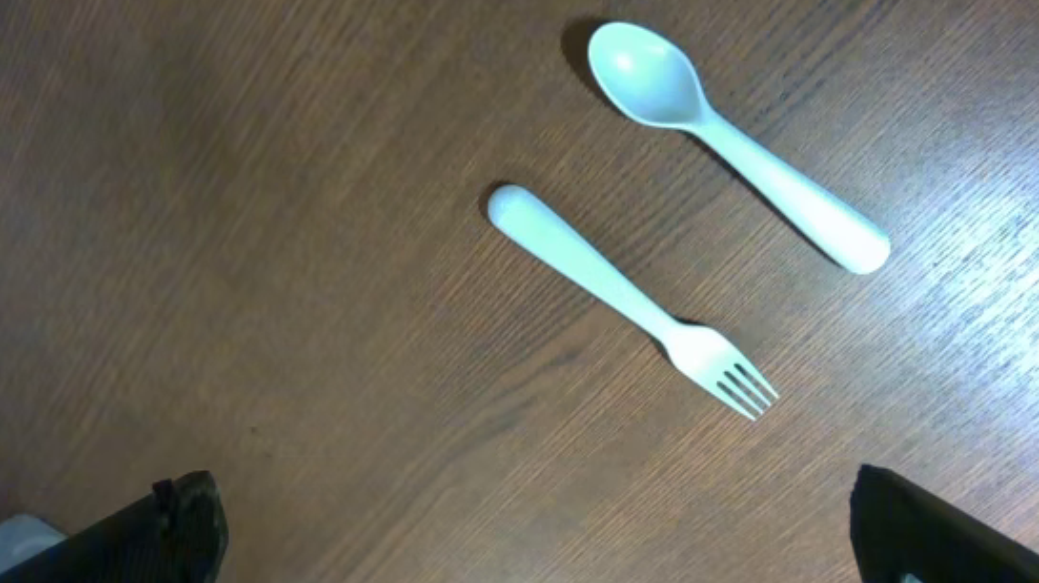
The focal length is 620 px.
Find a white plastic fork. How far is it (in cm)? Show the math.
Position in the image: (702, 351)
Edge pixels: (490, 197), (769, 403)
Size in pixels = √((769 - 490)² + (403 - 197)²) = 347 px
True size ≈ 16.8 cm
Depth = focal length · true size / size in pixels = 620 · 16.8 / 347 = 30.0 cm
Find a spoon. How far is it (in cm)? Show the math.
Position in the image: (643, 69)
Edge pixels: (596, 31), (865, 274)
Size in pixels = √((865 - 596)² + (274 - 31)²) = 363 px
True size ≈ 15.9 cm
Depth = focal length · true size / size in pixels = 620 · 15.9 / 363 = 27.2 cm
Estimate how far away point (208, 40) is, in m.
0.283
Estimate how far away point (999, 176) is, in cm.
26.4
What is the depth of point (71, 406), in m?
0.346
